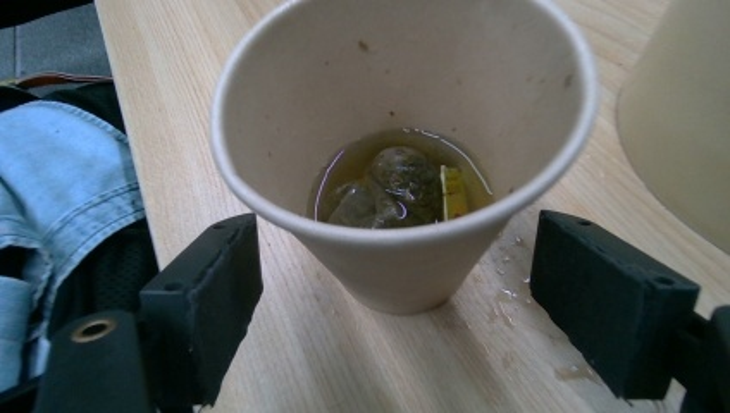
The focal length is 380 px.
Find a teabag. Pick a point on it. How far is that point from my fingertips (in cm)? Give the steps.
Where the fingertips would meet: at (393, 228), depth ≈ 11.2 cm
Teabag: at (391, 200), depth ≈ 12.1 cm
Ahead = object depth - fingertip depth = 12.1 - 11.2 = 0.9 cm
Right of the fingertips ≈ 0.0 cm
Down from the fingertips ≈ -0.8 cm
Total distance = √(ahead² + right² + down²) = √(0.9² + 0.0² + (-0.8)²) = 1.2 cm
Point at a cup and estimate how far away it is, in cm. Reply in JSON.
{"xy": [465, 69], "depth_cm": 10.4}
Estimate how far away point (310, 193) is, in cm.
11.9
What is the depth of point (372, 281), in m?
0.086
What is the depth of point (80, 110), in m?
0.285
